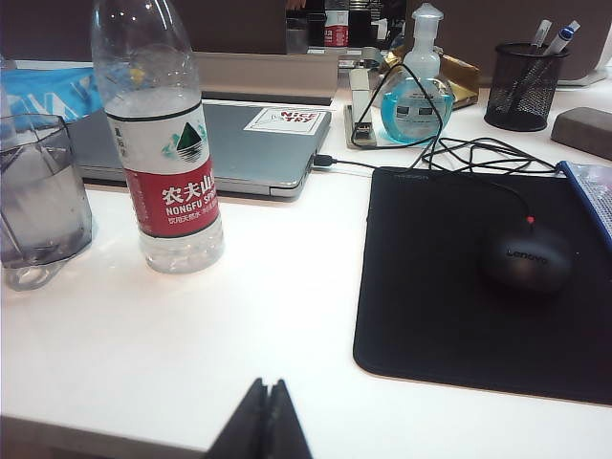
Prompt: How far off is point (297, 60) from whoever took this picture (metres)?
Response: 0.744

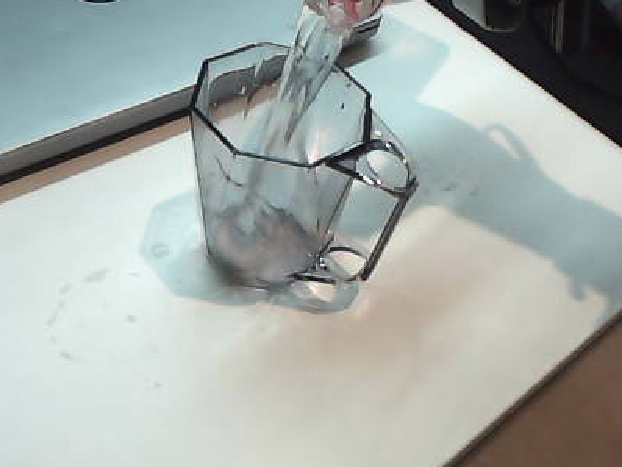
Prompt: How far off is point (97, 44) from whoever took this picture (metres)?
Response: 0.446

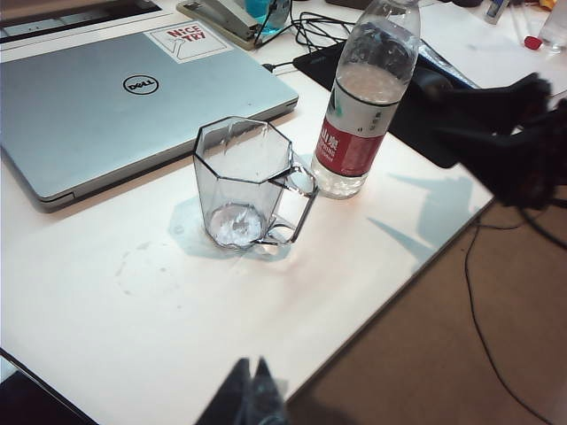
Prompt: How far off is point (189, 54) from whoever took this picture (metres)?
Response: 0.545

